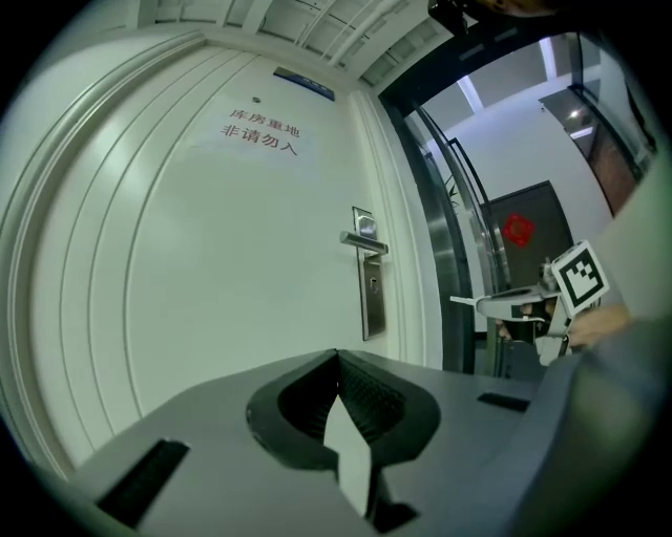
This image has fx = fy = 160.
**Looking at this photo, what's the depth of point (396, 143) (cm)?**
roughly 71.3 centimeters

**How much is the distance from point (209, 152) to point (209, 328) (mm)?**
roughly 334 millimeters

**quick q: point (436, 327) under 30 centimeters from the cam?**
no

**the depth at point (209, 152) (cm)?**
roughly 22.3 centimeters

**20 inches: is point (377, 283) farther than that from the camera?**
no

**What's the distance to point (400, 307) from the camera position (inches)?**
roughly 15.3 inches

